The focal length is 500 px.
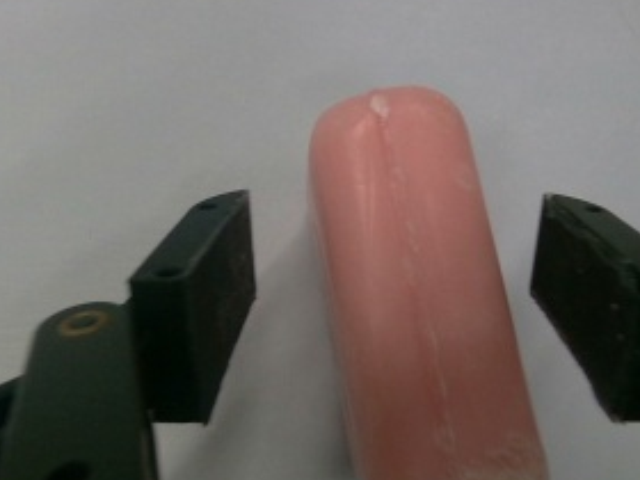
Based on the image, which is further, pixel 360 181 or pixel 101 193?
pixel 101 193

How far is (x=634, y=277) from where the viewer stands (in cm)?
6.9

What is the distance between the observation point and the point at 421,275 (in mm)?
78

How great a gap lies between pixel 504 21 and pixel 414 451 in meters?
0.131

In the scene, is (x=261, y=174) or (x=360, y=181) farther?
(x=261, y=174)

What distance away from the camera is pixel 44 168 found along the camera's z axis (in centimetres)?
13.6

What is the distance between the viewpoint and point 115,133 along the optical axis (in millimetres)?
138

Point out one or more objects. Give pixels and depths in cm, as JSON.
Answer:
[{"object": "pink sausage", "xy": [426, 309], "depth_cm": 7.7}]

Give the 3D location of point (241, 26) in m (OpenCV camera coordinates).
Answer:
(-0.022, -0.061, 0.145)

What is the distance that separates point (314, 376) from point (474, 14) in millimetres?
116

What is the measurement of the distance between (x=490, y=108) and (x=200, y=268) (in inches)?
4.09

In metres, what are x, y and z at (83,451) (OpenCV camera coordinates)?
(-0.024, 0.022, 0.053)

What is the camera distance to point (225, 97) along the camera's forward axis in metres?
0.141

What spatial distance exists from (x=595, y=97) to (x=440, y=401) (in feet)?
0.384

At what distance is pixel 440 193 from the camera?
0.263 feet

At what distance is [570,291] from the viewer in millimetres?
87

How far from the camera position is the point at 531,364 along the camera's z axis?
12.8 centimetres

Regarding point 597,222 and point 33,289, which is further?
point 33,289
